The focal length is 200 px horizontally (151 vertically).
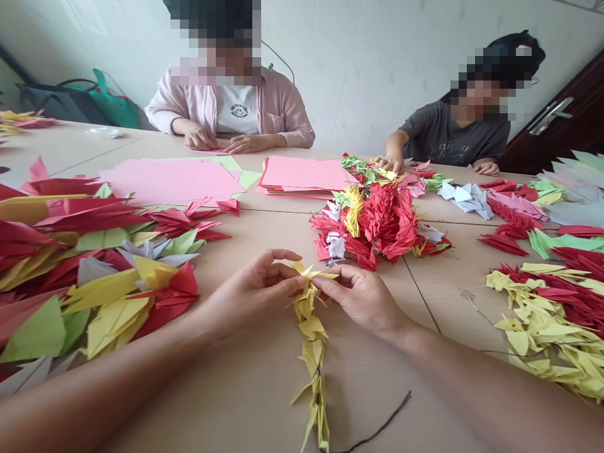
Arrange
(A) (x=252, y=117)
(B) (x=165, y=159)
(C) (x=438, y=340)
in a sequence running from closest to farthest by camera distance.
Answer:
(C) (x=438, y=340), (B) (x=165, y=159), (A) (x=252, y=117)

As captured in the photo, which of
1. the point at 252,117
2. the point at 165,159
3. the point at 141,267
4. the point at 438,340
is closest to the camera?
the point at 438,340

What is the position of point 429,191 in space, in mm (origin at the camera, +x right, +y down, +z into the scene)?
(405, -146, 581)

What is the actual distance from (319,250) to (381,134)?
1833 millimetres

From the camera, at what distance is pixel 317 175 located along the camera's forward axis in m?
0.53

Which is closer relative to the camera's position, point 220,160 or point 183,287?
point 183,287

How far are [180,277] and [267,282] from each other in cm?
10.5

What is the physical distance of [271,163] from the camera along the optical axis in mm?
568

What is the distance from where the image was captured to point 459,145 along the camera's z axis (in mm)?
881

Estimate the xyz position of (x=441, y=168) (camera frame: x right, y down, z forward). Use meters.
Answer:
(0.601, -0.331, 0.788)

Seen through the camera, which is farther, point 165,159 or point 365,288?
point 165,159

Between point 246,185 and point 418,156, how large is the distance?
0.91 m

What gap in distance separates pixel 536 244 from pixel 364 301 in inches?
20.40

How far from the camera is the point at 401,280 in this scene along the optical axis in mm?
305

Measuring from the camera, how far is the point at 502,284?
273 mm

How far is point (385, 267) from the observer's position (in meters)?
0.32

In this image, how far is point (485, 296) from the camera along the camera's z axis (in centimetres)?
28.7

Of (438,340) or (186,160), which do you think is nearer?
(438,340)

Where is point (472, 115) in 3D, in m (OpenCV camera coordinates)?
(0.639, -0.551, 0.673)

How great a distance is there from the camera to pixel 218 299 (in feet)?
0.65

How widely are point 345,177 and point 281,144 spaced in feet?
1.14

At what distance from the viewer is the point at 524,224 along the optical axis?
1.477 ft

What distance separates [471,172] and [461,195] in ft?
1.50
